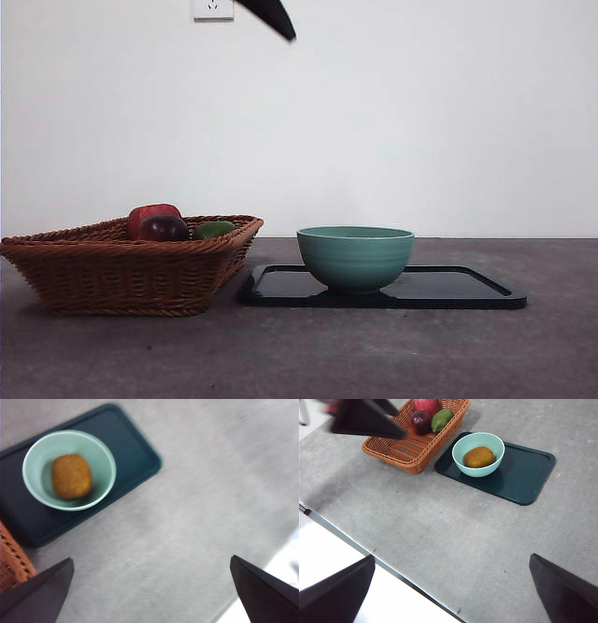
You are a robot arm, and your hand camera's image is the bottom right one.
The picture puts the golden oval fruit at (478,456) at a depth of 0.487 m.
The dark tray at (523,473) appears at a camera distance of 0.500 m.
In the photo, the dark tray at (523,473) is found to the right of the gripper.
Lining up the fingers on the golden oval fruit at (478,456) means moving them 0.062 m right and 0.012 m up.
